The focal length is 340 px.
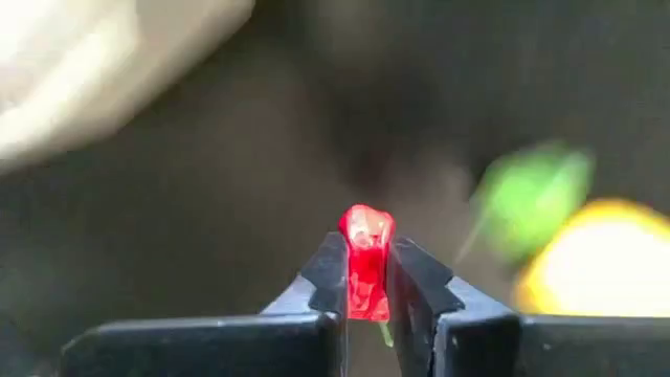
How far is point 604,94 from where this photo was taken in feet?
0.437

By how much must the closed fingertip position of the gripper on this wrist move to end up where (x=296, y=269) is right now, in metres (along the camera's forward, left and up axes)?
(0.068, 0.033, -0.023)

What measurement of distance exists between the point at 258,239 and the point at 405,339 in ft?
0.360

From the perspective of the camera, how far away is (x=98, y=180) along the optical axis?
174mm

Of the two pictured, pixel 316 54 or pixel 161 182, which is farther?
pixel 161 182

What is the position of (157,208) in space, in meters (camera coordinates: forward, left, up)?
(0.176, 0.095, -0.010)

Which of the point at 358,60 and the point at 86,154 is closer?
the point at 358,60

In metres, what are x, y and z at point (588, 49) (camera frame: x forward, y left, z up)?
(0.129, -0.095, 0.053)

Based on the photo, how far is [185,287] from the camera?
0.622 ft

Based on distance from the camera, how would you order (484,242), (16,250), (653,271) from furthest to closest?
1. (16,250)
2. (484,242)
3. (653,271)

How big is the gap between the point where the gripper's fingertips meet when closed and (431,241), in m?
0.063

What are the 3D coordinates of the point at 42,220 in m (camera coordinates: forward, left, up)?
(0.187, 0.166, -0.017)

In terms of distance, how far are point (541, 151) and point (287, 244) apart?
124mm

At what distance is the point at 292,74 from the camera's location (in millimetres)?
146

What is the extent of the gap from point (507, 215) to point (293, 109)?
99mm

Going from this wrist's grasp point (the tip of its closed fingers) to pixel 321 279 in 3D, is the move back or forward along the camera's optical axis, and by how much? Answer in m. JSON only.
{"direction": "back", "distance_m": 0.037}

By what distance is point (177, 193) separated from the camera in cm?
17.1

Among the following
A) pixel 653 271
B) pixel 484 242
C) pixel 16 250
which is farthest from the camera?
pixel 16 250

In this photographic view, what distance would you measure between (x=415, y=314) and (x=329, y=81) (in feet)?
0.341

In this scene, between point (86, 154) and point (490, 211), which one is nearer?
point (490, 211)

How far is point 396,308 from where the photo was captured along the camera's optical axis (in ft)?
0.288

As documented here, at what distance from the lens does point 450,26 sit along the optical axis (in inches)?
5.21

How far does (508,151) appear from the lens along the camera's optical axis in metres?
0.145

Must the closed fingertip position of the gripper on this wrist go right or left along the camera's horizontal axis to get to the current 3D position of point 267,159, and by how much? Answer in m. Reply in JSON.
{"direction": "left", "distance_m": 0.045}

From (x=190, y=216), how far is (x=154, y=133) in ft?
0.144

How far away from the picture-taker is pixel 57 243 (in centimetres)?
19.1

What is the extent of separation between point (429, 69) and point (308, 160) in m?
0.065
